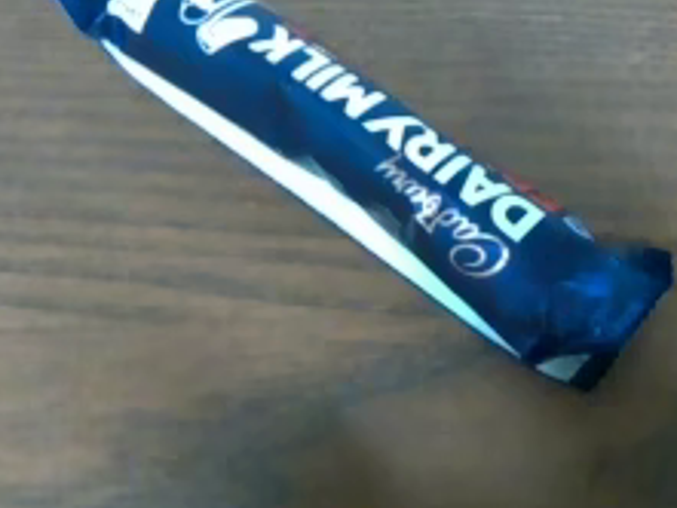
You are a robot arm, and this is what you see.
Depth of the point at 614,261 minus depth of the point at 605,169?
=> -3.1 cm.
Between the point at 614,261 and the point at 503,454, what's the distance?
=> 4.4 cm.
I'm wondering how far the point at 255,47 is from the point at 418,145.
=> 4.3 cm.
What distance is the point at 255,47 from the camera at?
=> 21.6 cm.
